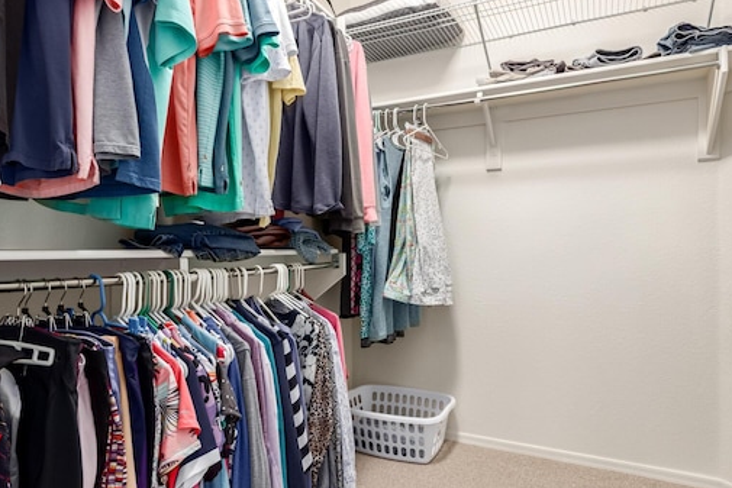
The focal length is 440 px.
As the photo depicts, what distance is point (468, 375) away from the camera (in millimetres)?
2220

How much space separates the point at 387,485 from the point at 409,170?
1353 mm

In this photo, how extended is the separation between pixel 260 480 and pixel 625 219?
5.79 feet

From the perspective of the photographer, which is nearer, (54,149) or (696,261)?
(54,149)

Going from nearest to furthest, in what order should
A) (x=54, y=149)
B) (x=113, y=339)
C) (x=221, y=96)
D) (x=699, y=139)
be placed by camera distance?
1. (x=54, y=149)
2. (x=113, y=339)
3. (x=221, y=96)
4. (x=699, y=139)

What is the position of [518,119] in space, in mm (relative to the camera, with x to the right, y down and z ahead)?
(734, -597, 2098)

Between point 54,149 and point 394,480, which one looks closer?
point 54,149

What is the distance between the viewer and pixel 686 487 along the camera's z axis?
1747 mm

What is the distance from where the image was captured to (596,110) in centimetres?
195

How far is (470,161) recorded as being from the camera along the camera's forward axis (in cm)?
222

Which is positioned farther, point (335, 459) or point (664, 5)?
point (664, 5)

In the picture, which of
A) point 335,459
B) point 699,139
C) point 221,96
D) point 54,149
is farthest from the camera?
point 699,139

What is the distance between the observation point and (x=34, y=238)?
1163mm

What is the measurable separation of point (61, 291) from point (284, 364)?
0.60 m

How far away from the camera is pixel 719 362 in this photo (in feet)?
5.67

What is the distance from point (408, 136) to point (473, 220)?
1.76ft

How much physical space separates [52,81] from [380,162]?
1.38 meters

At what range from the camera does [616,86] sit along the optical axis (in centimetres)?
188

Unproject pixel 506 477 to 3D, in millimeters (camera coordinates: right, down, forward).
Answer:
(615, 1017, 1872)

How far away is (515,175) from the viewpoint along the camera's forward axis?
2.12 m

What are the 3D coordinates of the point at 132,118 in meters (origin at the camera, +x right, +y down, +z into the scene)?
(-0.39, -0.21, 0.79)

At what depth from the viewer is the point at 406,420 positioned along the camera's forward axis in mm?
1967

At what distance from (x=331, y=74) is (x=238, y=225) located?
0.60 m
